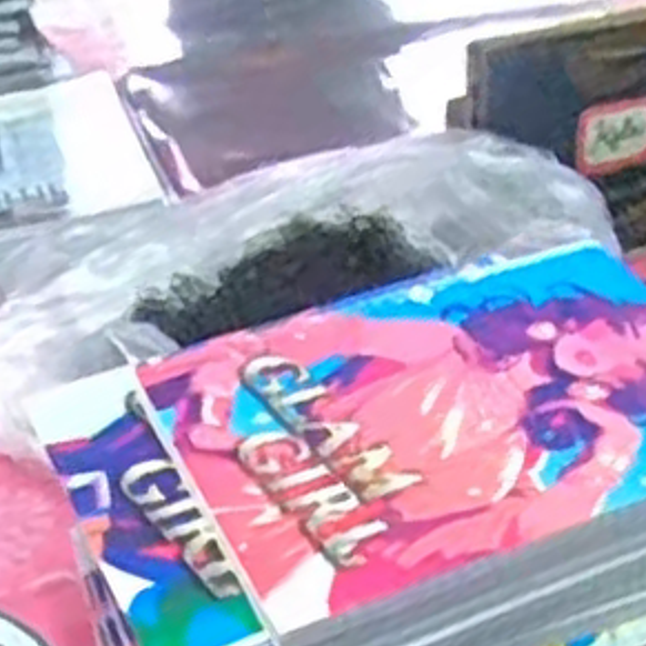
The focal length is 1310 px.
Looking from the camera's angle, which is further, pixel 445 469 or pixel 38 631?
pixel 38 631

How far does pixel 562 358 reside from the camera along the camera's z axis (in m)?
0.48

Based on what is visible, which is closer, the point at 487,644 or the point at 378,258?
the point at 487,644

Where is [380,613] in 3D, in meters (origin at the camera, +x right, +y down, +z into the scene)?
(0.017, 0.086, 0.386)

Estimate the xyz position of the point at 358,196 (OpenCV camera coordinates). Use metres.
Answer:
(0.020, -0.070, 0.738)

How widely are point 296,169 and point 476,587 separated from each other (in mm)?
383

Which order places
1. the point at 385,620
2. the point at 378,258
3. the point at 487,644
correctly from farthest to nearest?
the point at 378,258 → the point at 487,644 → the point at 385,620

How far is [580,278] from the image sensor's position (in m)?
0.52

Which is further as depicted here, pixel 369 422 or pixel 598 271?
pixel 598 271

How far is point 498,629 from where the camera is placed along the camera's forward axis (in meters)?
0.42

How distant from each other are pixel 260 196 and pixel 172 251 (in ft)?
0.19

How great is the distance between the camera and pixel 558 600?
1.391ft

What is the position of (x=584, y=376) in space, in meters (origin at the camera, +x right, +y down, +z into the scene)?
(0.095, 0.019, 0.472)

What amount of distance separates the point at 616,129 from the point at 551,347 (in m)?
0.36

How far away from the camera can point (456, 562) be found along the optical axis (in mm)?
394

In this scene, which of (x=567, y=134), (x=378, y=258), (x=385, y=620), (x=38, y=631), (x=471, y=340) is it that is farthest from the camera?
(x=567, y=134)

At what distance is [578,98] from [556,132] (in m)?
0.03

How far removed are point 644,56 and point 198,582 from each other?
51.9 centimetres

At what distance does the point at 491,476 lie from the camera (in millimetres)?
424

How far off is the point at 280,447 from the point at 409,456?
44 mm

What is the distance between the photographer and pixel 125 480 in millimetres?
446

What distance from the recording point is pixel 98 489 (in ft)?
1.46

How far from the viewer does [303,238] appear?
0.71m
